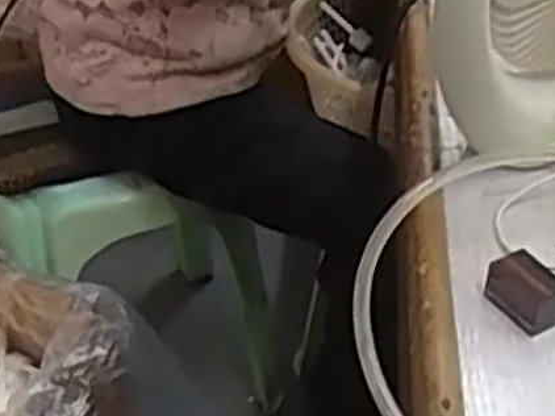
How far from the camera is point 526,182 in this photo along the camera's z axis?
590mm

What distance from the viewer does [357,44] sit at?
3.848 ft

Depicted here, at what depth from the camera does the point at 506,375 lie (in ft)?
1.56

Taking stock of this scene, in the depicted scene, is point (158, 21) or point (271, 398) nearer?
point (158, 21)

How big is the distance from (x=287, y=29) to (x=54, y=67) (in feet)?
0.81

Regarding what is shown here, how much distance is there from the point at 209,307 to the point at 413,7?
901mm

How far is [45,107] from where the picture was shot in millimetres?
1131

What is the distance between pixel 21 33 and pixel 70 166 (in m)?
0.53

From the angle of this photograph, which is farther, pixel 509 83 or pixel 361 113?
pixel 361 113

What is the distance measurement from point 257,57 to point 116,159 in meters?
0.20

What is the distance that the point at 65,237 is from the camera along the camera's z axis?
3.484ft

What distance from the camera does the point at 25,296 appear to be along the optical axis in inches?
35.79

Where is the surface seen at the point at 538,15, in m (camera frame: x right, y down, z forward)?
(0.143, -0.105, 0.544)

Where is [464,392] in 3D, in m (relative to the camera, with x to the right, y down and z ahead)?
(0.089, 0.088, 0.460)

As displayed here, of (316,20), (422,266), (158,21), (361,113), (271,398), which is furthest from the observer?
(271,398)

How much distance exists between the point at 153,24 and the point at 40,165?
23.7 cm

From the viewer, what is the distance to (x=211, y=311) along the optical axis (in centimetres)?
158.2

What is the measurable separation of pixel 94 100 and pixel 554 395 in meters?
0.65

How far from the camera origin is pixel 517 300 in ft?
1.65

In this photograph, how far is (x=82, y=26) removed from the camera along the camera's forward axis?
96.0 centimetres

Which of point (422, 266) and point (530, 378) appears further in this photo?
point (422, 266)

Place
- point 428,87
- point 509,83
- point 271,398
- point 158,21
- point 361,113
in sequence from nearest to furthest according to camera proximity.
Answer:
point 509,83 < point 428,87 < point 158,21 < point 361,113 < point 271,398

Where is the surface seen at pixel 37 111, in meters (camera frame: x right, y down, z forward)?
(-0.275, -0.110, 1.127)
